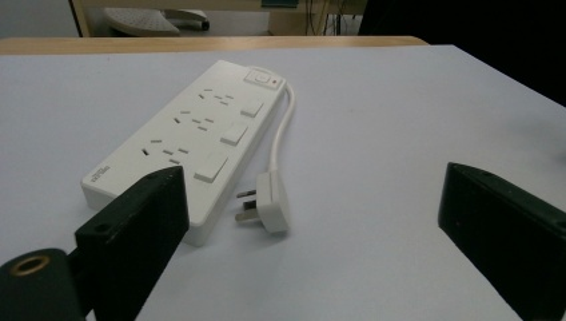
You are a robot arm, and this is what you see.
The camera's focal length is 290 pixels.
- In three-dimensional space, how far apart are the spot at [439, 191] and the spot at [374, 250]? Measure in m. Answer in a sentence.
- That's roughly 0.111 m.
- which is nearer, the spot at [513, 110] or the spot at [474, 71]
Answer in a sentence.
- The spot at [513, 110] is closer to the camera.
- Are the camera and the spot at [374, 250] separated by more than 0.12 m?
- Yes
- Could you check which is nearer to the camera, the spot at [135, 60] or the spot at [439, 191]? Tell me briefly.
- Going with the spot at [439, 191].
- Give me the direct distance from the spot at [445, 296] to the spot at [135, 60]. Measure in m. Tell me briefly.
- Straight line: 0.394 m.
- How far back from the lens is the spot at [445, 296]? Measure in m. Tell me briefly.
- Roughly 0.204 m from the viewpoint.
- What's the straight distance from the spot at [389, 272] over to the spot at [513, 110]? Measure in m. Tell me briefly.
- 0.412 m or so.
